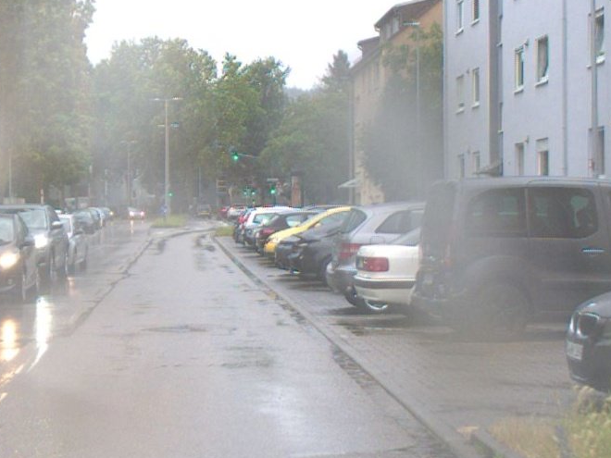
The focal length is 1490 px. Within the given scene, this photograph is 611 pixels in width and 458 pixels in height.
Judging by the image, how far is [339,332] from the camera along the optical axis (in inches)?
687

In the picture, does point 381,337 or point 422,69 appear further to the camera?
point 422,69

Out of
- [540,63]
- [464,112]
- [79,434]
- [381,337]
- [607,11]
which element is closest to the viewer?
[79,434]

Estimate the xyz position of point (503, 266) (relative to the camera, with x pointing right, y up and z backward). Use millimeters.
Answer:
(2203, -396, -17098)

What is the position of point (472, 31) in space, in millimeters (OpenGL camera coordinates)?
(5788, 6552, -53025)

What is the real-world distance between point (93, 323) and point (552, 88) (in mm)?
26003

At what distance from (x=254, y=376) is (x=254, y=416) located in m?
2.44

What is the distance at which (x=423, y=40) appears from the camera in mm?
64414

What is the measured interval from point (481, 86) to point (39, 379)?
3991cm

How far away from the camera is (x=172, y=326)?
18.3 m

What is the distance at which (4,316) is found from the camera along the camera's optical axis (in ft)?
78.8

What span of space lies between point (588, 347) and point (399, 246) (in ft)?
27.3

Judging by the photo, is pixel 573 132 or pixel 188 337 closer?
pixel 188 337

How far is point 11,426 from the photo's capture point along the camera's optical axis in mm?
10047

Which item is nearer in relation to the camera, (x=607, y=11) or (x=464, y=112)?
(x=607, y=11)

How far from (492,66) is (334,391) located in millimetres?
39311

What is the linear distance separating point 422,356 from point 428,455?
208 inches

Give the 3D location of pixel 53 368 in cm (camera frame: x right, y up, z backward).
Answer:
(-227, -121, -1336)

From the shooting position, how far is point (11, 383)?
12292 millimetres

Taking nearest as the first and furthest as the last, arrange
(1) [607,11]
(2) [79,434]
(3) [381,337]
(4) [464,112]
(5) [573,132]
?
(2) [79,434] < (3) [381,337] < (1) [607,11] < (5) [573,132] < (4) [464,112]

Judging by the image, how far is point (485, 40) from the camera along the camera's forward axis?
51232mm

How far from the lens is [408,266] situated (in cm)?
1956

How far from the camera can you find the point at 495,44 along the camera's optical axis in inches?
1980
